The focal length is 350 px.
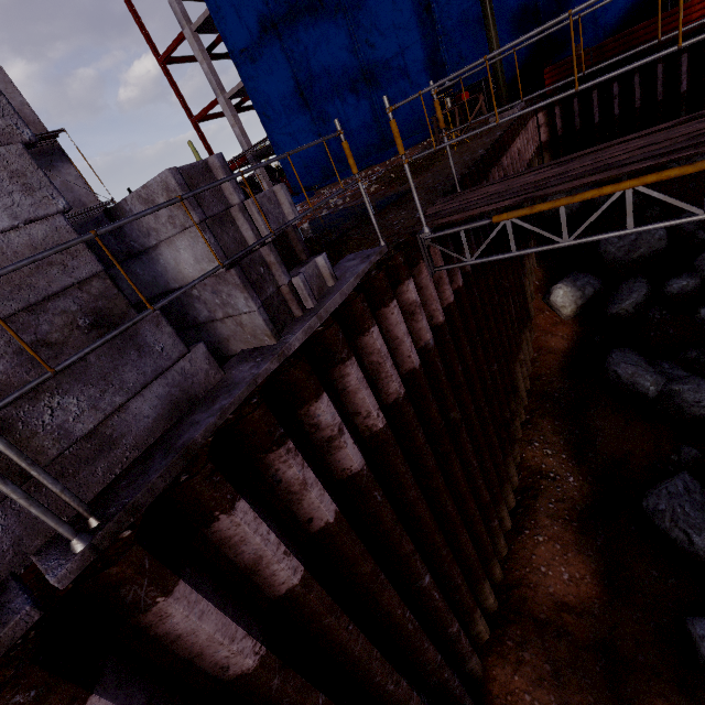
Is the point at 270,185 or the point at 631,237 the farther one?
the point at 270,185

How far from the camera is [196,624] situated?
1.96 metres

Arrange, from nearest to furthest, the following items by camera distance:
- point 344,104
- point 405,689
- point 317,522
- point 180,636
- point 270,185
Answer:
point 180,636
point 317,522
point 405,689
point 344,104
point 270,185

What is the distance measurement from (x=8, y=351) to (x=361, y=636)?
11.2ft

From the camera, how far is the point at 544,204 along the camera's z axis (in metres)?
3.45

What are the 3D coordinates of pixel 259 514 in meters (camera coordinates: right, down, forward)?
(-0.62, 1.07, 2.33)

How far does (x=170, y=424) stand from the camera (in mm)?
2572

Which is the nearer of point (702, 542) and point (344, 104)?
point (702, 542)

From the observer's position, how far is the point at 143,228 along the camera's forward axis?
2.79 m

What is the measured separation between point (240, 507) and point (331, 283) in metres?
2.38

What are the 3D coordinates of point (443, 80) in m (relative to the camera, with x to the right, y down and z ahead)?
(0.84, -2.50, 3.24)

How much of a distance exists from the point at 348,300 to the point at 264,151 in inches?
1103

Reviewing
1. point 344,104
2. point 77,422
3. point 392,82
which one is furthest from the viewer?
point 344,104

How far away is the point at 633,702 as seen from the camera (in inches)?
201

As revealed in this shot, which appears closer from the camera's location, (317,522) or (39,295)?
(39,295)

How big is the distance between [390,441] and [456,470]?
1.95 m

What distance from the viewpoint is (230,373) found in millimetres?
2918

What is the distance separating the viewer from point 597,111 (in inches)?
431

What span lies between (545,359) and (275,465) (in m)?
8.97

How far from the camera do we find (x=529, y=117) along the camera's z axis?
10859mm

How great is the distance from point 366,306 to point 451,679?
4.95 meters

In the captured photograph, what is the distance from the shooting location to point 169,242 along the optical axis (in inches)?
111

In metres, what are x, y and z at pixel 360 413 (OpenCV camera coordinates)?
(0.08, 0.59, 3.38)
